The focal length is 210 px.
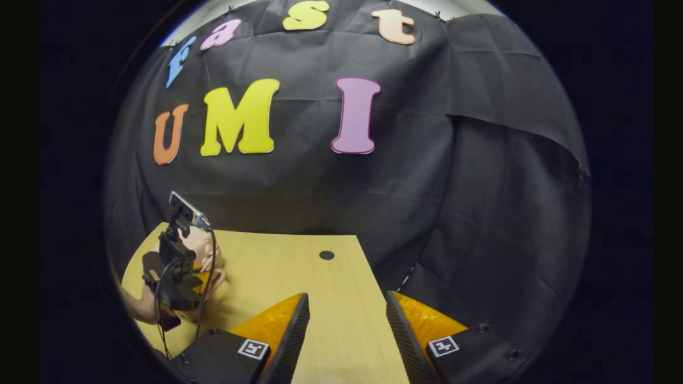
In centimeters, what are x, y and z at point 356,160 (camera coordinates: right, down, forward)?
(5.6, -13.9, 79.7)

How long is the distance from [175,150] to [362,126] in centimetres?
79.8

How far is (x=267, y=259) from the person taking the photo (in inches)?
26.51

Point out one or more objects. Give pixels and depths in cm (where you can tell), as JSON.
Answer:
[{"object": "table", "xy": [333, 292], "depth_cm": 55.4}, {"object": "suitcase", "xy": [211, 255]}]

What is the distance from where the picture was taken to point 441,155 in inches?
33.60

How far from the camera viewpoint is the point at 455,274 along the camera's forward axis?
2.613 ft

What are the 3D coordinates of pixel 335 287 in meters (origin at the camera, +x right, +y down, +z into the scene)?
(-0.019, 0.325, 0.575)

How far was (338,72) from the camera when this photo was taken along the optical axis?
2.233 ft

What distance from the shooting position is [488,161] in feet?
2.273

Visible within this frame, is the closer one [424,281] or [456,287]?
[456,287]

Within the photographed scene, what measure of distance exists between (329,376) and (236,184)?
79.2 centimetres

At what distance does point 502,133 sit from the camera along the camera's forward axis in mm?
612

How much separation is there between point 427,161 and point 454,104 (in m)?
0.352

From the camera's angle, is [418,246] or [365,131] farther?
[418,246]

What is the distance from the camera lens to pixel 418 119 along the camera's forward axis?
0.797 metres

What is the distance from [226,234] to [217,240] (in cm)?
6.5

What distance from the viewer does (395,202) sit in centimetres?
87.7

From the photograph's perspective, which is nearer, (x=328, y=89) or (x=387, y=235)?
(x=328, y=89)
